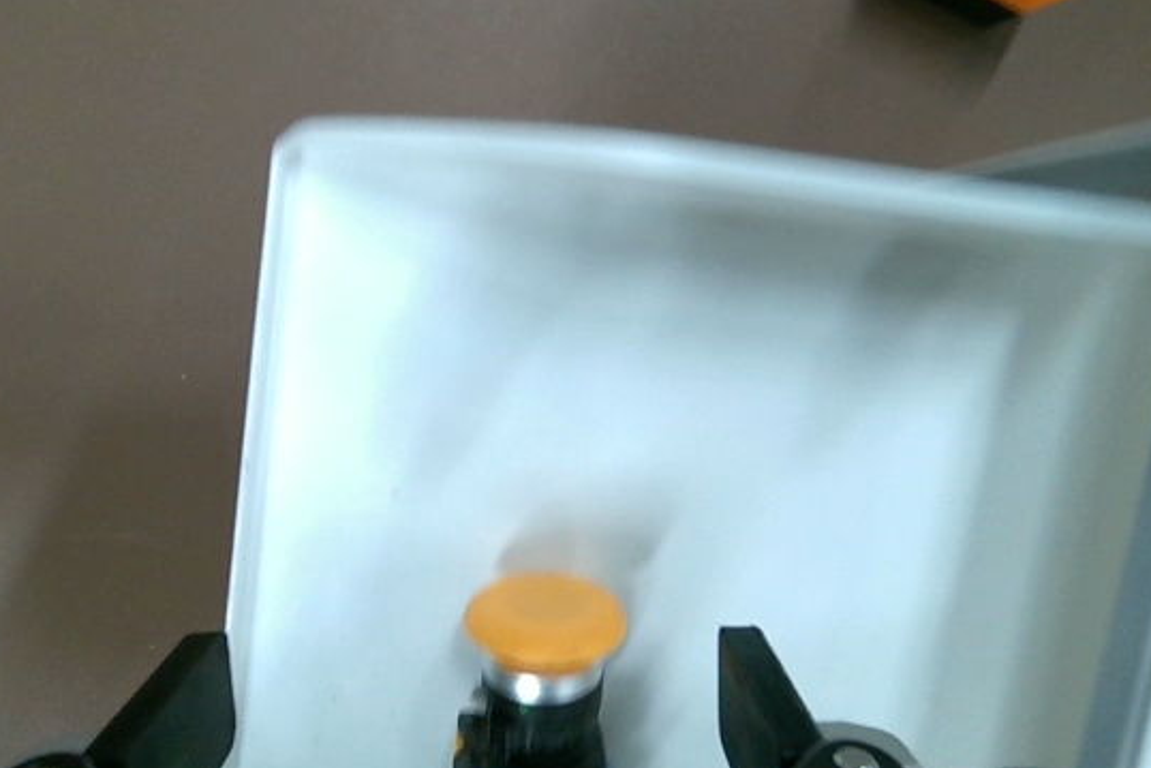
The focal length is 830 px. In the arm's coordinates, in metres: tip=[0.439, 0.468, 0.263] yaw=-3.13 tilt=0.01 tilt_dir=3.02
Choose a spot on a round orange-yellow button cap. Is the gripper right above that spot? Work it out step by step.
Round orange-yellow button cap: pixel (546, 619)
Spot straight below the gripper: (484, 532)
Error right in the image ≈ 0.017 m
Error up in the image ≈ -0.016 m
Image right, in the arm's axes = (cos(yaw), sin(yaw)) = (cos(-3.13), sin(-3.13)) = (-1.000, -0.012)
Image up, in the arm's axes = (-sin(yaw), cos(yaw)) = (0.012, -1.000)
Move = error right × image right + error up × image up = 0.017 × (-1.000, -0.012) + (-0.016) × (0.012, -1.000) = (-0.017, 0.016) m
Goal = tip + move = (0.439, 0.468) + (-0.017, 0.016) = (0.422, 0.484) m
Length of the move = √((-0.017)² + 0.016²) = 0.023 m
Lined up (within 0.02 m)? 0.023 ≥ 0.02, so no
